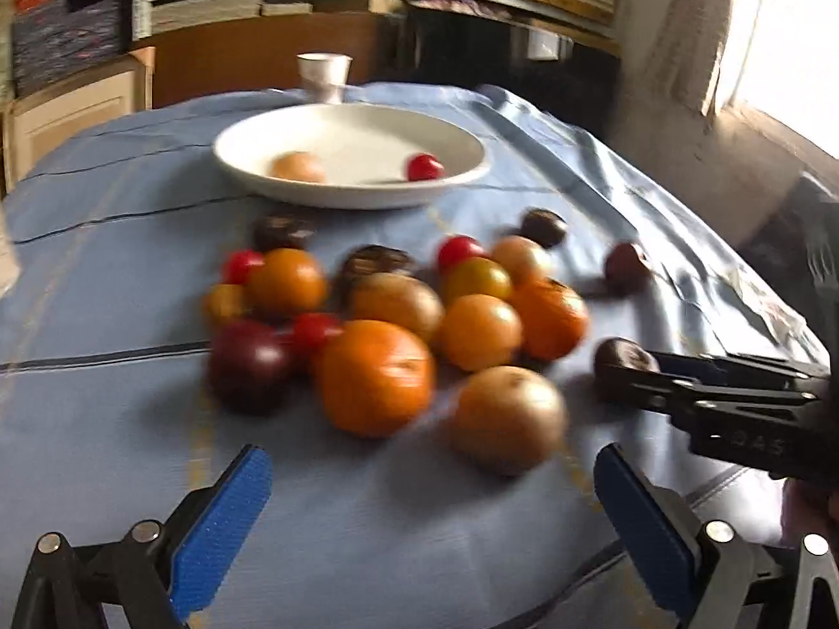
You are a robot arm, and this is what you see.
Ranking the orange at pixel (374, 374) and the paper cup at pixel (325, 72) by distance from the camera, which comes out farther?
The paper cup
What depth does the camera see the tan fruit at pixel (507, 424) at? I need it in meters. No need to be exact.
0.14 m
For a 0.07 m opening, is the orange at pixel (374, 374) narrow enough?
Yes
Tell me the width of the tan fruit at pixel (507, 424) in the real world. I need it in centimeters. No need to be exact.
5 cm
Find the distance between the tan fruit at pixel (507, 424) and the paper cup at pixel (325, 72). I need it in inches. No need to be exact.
22 in
